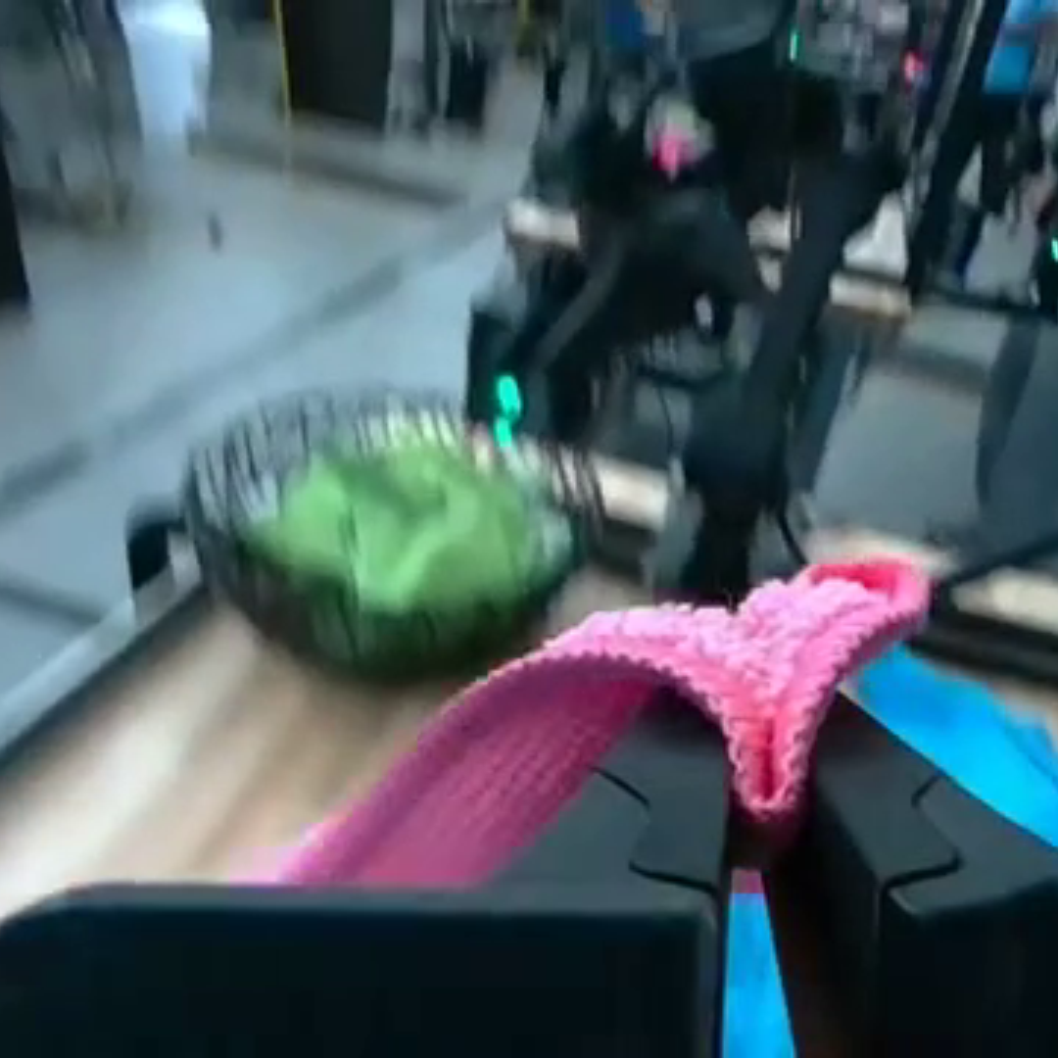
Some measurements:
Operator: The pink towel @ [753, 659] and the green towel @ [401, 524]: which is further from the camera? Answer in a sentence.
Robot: Seen from the camera, of the pink towel @ [753, 659] and the green towel @ [401, 524] the further one is the green towel.
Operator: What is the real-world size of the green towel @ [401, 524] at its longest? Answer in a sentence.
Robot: At its longest, the green towel @ [401, 524] measures roughly 21 cm.
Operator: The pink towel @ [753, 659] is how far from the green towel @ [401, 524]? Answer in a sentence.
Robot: The distance of the green towel @ [401, 524] from the pink towel @ [753, 659] is about 60 cm.
